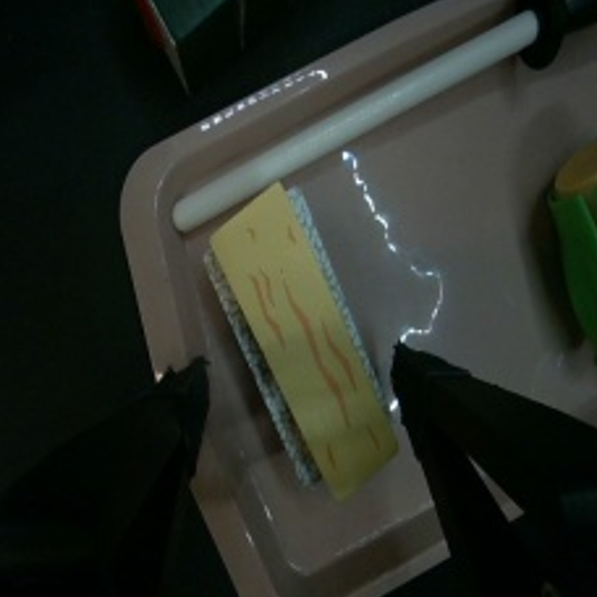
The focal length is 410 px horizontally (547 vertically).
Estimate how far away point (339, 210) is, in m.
0.155
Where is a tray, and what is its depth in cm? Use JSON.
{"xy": [168, 187], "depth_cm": 14.0}
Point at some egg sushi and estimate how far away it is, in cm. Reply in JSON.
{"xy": [307, 346], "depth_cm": 12.4}
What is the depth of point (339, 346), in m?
0.125
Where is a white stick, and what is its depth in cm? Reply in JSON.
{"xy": [365, 113], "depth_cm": 14.2}
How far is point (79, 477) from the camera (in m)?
0.078
